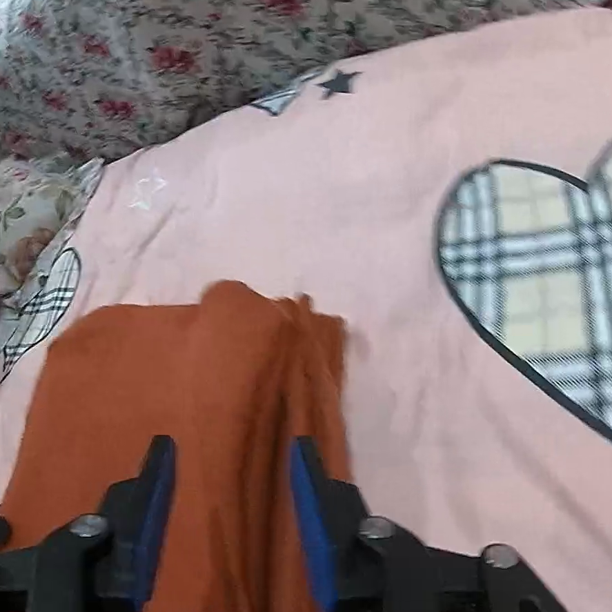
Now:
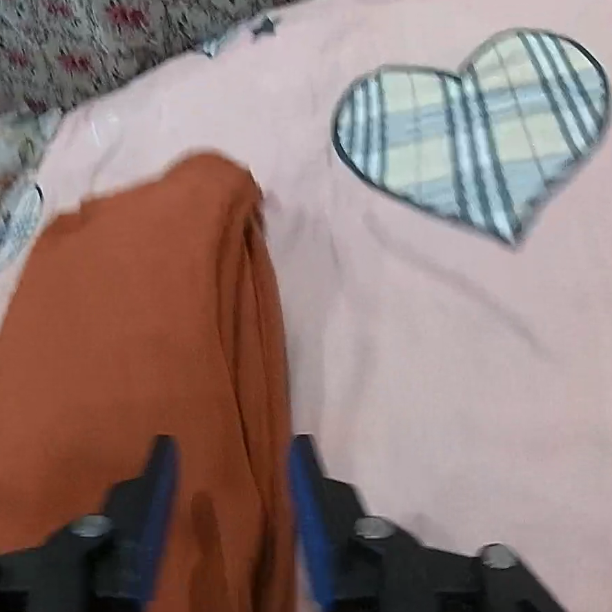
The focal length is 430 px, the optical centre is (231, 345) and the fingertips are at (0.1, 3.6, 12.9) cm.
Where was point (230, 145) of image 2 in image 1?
[303, 247]
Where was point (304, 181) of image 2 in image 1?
[400, 315]
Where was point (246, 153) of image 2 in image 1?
[324, 262]
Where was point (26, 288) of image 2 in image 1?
[56, 387]
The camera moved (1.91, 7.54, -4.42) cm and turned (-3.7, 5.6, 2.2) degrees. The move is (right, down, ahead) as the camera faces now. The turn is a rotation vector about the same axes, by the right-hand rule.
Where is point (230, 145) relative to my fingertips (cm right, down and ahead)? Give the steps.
Same point in image 1: (303, 247)
Lens distortion: too large to triangulate
Depth by eye ≈ 31.5 cm
Right of the camera ≈ 0.0 cm
Down from the camera ≈ -15.8 cm
Offset = (right, down, depth) - fingertips = (0.0, -15.8, 31.5) - (0.1, 3.6, 12.9) = (-0.1, -19.4, 18.6) cm
Is that point where the fingertips would close? no
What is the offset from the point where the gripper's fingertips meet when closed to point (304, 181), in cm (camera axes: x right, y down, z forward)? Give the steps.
Same point in image 1: (400, 315)
Lens distortion: too large to triangulate
Depth by eye ≈ 25.9 cm
Right of the camera ≈ 4.7 cm
Down from the camera ≈ -10.5 cm
Offset = (right, down, depth) - fingertips = (4.7, -10.5, 25.9) - (0.1, 3.6, 12.9) = (4.6, -14.1, 13.0) cm
Is that point where the fingertips would close? no
